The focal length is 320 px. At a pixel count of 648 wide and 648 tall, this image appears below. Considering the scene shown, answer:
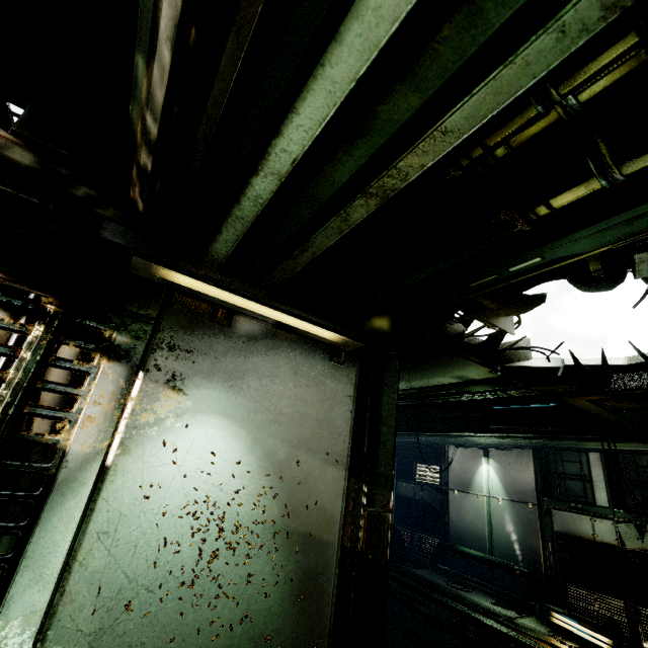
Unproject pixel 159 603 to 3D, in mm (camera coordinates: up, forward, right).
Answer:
(-1451, 1679, -852)

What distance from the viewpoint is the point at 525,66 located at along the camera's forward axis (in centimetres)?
77

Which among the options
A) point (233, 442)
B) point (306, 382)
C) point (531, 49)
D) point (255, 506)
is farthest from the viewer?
point (306, 382)

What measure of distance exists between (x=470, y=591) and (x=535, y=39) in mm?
13283

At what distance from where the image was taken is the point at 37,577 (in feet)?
4.76

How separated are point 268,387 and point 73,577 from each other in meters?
1.34

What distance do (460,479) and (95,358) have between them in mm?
14315

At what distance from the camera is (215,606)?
67.6 inches

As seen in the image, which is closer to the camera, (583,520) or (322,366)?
(322,366)

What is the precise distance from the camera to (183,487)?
1870 mm

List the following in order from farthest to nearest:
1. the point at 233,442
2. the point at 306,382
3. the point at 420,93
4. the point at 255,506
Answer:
the point at 306,382 > the point at 233,442 > the point at 255,506 > the point at 420,93

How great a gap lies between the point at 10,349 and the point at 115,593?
1317 millimetres

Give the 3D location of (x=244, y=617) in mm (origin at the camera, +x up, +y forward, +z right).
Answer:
(-1606, 1775, -436)

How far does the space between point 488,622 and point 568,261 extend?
9846 mm

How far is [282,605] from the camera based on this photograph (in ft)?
6.55

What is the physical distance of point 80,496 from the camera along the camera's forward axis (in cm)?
160

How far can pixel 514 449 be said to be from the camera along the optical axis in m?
11.6

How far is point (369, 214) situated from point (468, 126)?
46 cm

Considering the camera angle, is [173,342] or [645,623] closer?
[173,342]

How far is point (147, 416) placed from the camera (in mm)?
1861

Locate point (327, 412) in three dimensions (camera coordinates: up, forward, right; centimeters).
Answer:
(-69, 252, 3)

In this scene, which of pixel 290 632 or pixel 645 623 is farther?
pixel 645 623

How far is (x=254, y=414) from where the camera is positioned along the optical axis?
7.23 ft
